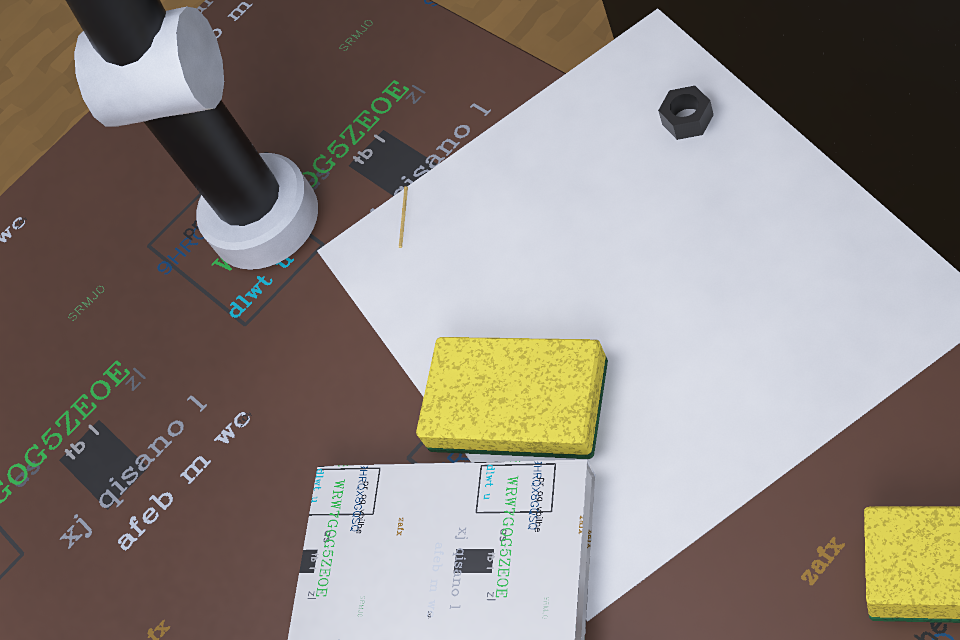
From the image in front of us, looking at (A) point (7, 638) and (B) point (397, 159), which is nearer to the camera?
(A) point (7, 638)

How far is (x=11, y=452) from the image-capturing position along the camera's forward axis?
1.00 m

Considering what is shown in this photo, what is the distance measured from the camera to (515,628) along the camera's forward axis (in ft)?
2.62

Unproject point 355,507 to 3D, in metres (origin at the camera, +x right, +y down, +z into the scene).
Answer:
(-0.079, 0.119, 0.870)

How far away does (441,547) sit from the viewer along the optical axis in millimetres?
839

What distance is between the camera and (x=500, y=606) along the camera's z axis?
80.9 centimetres

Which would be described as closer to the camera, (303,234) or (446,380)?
(446,380)

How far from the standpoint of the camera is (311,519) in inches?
34.44

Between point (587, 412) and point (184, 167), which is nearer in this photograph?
point (587, 412)

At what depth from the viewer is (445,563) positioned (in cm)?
83.3

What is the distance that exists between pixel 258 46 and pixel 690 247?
43.4 cm

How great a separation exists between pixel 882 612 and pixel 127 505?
508 mm

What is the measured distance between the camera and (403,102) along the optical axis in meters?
1.07

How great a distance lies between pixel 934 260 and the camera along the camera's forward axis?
868mm

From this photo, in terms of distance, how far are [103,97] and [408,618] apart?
1.247 ft

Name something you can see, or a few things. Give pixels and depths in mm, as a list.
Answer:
- nut (681, 103): 978 mm

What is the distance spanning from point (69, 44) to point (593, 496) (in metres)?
1.78

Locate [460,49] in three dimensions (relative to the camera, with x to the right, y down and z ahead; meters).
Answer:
(-0.015, -0.213, 1.078)
